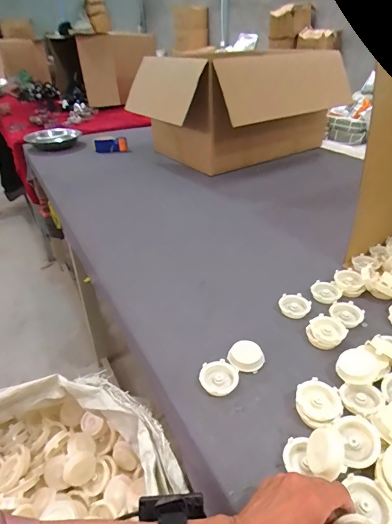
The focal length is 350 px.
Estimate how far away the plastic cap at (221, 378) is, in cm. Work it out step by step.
Edges: (198, 378), (239, 378)
Actual span ≈ 6.3 cm
Apparent span = 239 - 198 = 41 px
Distance = focal length * actual span / apparent span = 350 * 6.3 / 41 = 53.8 cm
